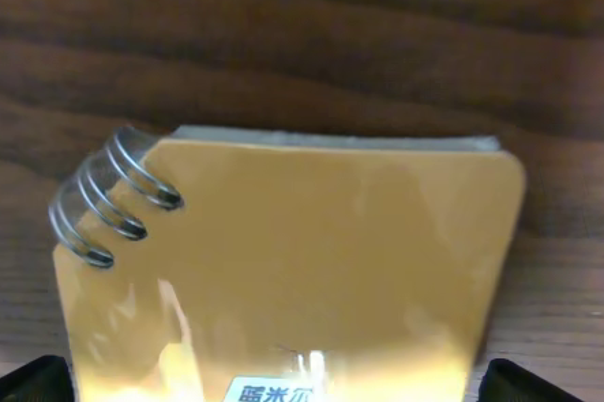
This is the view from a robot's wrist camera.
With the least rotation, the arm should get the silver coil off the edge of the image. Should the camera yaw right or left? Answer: Right
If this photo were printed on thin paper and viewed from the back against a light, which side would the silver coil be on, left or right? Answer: Right
